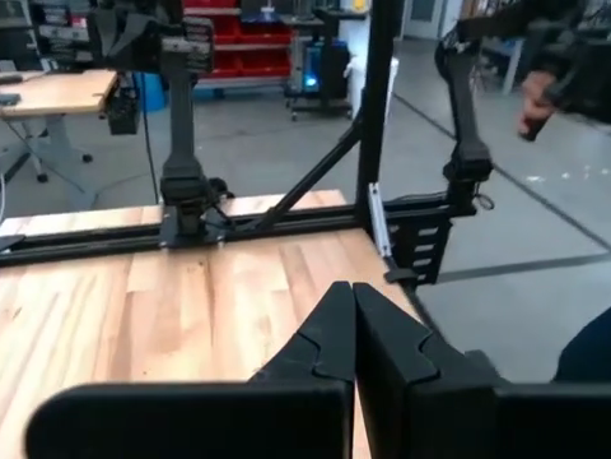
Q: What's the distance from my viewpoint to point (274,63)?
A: approx. 470.3 centimetres
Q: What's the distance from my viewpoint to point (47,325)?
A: approx. 64.7 centimetres
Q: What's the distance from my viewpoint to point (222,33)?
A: approx. 441.3 centimetres
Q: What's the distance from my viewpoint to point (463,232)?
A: approx. 249.1 centimetres
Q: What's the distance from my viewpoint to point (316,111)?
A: approx. 439.4 centimetres
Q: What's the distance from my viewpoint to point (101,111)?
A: approx. 195.3 centimetres
